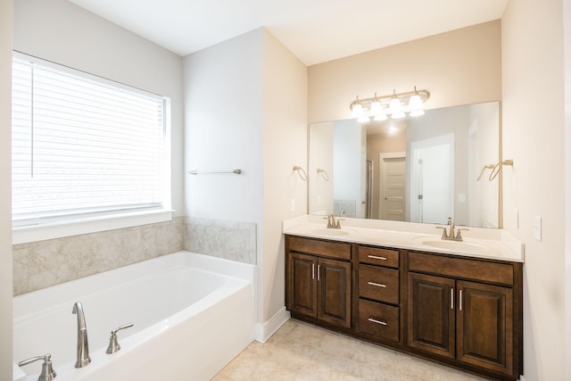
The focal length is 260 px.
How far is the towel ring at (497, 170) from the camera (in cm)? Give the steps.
Edge pixels: (488, 178), (513, 160)
True size ≈ 24.2 cm
Apparent size = √((513 − 488)² + (178 − 160)²) = 31 px
Distance from the camera = focal length × true size ÷ apparent size = 260 × 24.2 ÷ 31 = 203.0 cm
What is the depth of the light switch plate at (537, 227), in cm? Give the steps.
Edge pixels: (538, 215), (538, 241)
True size ≈ 13.4 cm
Apparent size = 241 − 215 = 26 px
Distance from the camera = focal length × true size ÷ apparent size = 260 × 13.4 ÷ 26 = 134.0 cm
